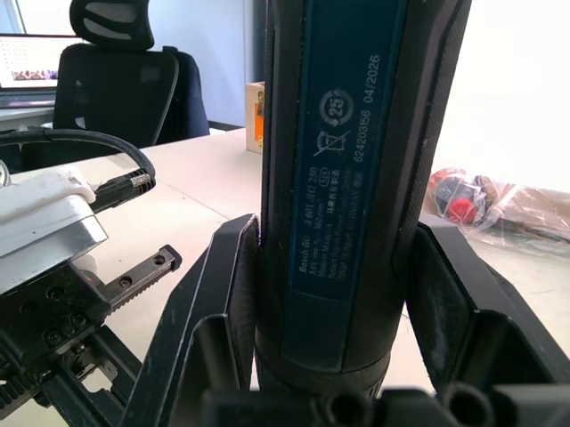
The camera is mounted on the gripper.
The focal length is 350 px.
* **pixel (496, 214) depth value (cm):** 45.8
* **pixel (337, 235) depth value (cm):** 6.8
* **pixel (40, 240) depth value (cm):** 10.1
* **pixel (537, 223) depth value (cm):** 43.6
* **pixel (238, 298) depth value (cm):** 6.7
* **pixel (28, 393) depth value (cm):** 13.7
